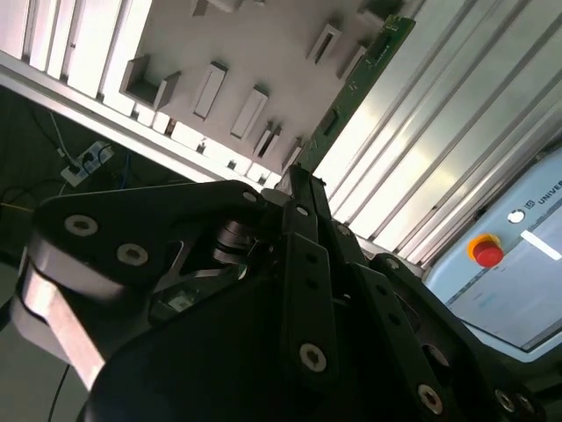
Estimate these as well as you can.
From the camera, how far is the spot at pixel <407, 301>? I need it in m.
0.112 m
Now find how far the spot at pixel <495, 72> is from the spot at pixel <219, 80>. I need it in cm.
27.3 cm
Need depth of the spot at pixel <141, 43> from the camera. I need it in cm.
33.8 cm
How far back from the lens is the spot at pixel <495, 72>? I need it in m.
0.339 m
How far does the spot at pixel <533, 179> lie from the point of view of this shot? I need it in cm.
35.7 cm
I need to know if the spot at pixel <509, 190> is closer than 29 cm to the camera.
no
